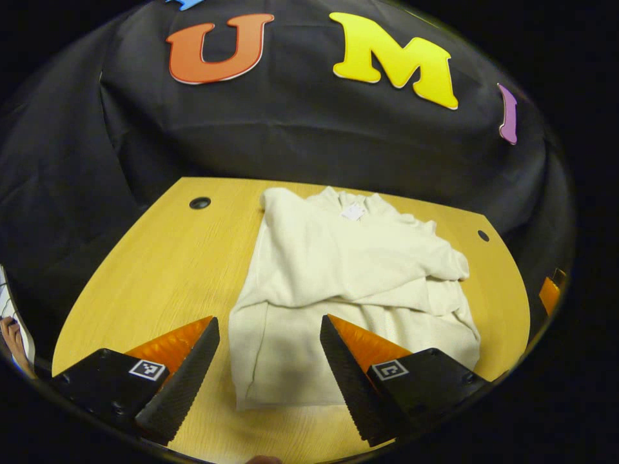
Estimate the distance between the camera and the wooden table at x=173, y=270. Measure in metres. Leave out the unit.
0.307
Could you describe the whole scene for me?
A pale, partly folded garment lies on a light wooden tabletop, with two black and orange gripper fingers reaching in from the bottom. Behind the table hangs a dark cloth with colourful letters on it, including a U, an M and an I. The view is curved, as if taken through a fisheye lens.
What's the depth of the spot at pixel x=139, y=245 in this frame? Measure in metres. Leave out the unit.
0.337
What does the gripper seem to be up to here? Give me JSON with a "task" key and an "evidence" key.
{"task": "probably folding or arranging a piece of clothing", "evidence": "the open gripper fingers are pointed toward a partly folded garment lying flat"}
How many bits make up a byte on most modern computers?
Eight bits
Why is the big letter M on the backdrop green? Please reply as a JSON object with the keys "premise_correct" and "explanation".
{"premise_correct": false, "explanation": "The letter M on the backdrop is yellow, not green."}
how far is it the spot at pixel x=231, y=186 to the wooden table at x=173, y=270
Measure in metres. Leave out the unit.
0.295
